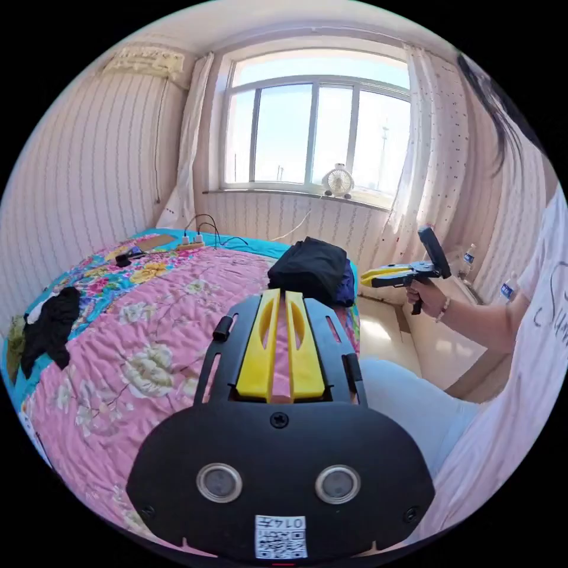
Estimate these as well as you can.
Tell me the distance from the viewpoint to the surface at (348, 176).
4.3 ft
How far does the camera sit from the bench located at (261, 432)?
I can't see the bench here.
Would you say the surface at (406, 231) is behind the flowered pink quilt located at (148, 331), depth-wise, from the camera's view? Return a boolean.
True
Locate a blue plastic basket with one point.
I don't see the blue plastic basket anywhere in the frame.
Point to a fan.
(338, 180)
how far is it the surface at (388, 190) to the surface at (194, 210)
7.8 ft
